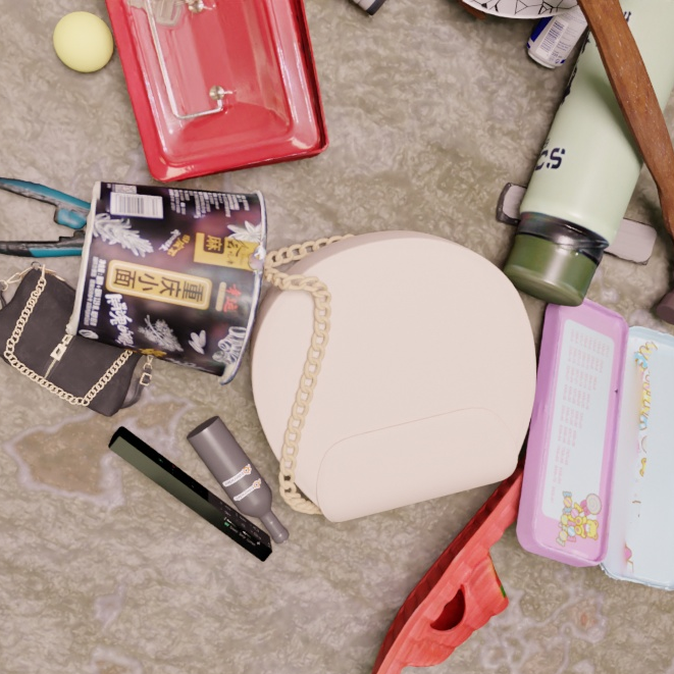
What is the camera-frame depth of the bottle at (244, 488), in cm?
73.2
